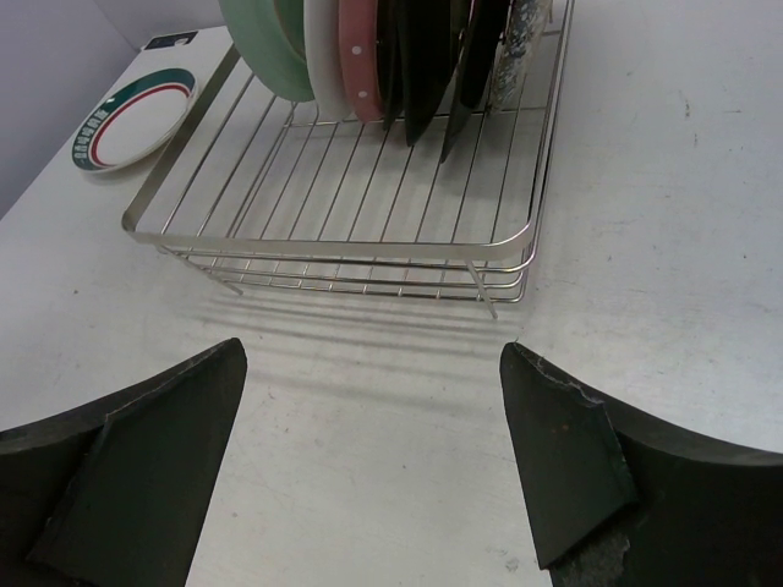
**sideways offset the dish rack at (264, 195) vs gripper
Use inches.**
Maybe 5.1 inches left.

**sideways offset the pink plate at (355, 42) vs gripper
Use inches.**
Maybe 0.9 inches left.

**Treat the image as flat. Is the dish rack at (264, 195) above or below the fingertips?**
In the image, the dish rack at (264, 195) is above the fingertips.

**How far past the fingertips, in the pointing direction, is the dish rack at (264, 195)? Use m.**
Approx. 0.322 meters.

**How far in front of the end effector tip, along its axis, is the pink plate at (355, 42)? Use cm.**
Approx. 29.7 centimeters.

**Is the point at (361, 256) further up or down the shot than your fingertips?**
In the shot, the point at (361, 256) appears further up.

